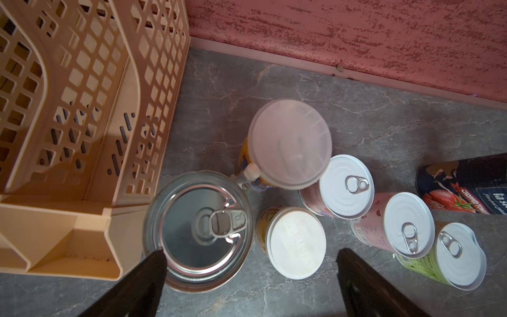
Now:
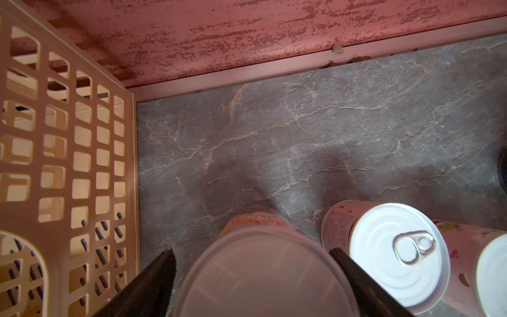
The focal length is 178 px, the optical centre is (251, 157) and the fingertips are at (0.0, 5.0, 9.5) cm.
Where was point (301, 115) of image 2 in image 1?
[306, 99]
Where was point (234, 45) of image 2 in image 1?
[274, 34]
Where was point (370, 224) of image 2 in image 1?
[335, 164]
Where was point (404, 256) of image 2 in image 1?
[350, 188]
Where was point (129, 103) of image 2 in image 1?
[187, 42]
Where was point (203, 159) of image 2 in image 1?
[230, 103]
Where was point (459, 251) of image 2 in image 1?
[380, 200]
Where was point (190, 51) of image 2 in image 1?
[243, 25]
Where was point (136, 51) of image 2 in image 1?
[207, 8]
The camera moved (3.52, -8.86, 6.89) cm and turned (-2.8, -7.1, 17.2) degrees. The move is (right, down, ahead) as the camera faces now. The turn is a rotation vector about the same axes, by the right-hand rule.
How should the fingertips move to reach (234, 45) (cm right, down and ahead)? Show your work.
In image 1: (274, 34)
Lens distortion: small, but non-square pixels can throw off triangulation
Estimated depth ~ 22.1 cm
Right of the camera ~ -2.1 cm
Down from the camera ~ -13.0 cm
From the fingertips = (right, down, depth) - fingertips = (-2.1, -13.0, 22.1) - (0.0, 5.0, 9.5) = (-2.1, -18.0, 12.6) cm
Between the fingers? no
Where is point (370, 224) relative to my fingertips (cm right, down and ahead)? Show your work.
In image 1: (335, 164)
Lens distortion: small
With the camera's turn undone = (335, 164) rotated by (2.8, 7.1, -17.2) degrees = (361, 125)
Parallax in y = 125 - 224 = -99 px
Pixels from centre = 125 - 157 = -32 px
Depth = (focal length * move down - pixels from centre * move ahead) / parallax = (178 * (-8.86) - (-32) * 6.89) / (-99) = (-1577.08 - (-220.48)) / (-99) = -1356.6 / (-99) = 13.7 cm
Right of the camera ~ 9.2 cm
Down from the camera ~ 4.8 cm
From the fingertips = (right, down, depth) - fingertips = (9.2, 4.8, 13.7) - (0.0, 5.0, 9.5) = (9.2, -0.2, 4.2) cm
Between the fingers? no
